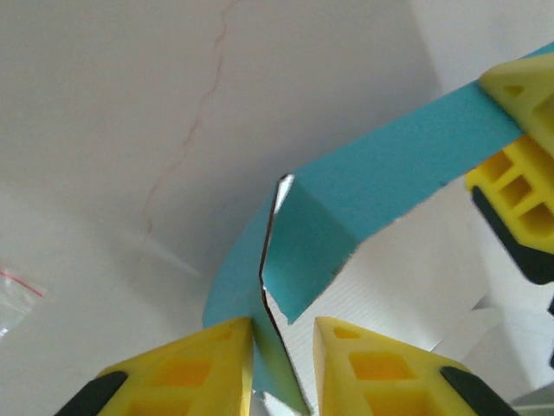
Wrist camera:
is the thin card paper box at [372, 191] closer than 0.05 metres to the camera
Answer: No.
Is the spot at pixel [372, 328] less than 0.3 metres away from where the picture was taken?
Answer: Yes.
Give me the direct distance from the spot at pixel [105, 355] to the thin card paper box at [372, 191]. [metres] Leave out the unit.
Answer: 0.170
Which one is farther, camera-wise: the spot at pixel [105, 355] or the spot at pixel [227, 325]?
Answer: spot at pixel [105, 355]
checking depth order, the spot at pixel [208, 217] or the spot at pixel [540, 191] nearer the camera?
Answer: spot at pixel [540, 191]
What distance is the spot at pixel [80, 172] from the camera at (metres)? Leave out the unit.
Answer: 0.175
